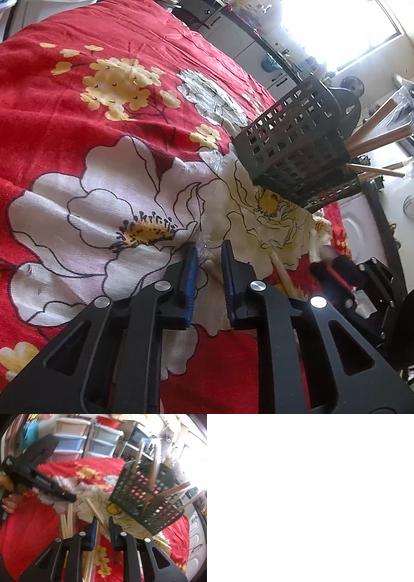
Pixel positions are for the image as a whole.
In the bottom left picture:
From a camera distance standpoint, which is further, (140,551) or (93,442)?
(93,442)

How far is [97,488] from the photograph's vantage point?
0.22 meters

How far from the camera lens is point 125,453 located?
1222 mm

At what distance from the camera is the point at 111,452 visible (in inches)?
32.83

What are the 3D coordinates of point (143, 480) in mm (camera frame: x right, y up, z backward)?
(81, 37, -140)

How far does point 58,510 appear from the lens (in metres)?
0.15

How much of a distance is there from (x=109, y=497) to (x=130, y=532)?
0.10m

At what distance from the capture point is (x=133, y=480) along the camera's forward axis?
6.00 inches

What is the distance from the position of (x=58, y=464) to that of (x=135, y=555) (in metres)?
0.37

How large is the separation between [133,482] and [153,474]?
0.152ft

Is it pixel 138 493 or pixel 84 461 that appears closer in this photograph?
pixel 138 493

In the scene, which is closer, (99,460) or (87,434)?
(99,460)

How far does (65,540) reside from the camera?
69 millimetres

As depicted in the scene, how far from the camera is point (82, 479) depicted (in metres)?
0.25

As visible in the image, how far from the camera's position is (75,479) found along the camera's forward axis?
0.733 feet

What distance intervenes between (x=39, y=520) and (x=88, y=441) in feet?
2.76

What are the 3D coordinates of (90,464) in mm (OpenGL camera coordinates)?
(-57, 170, -354)
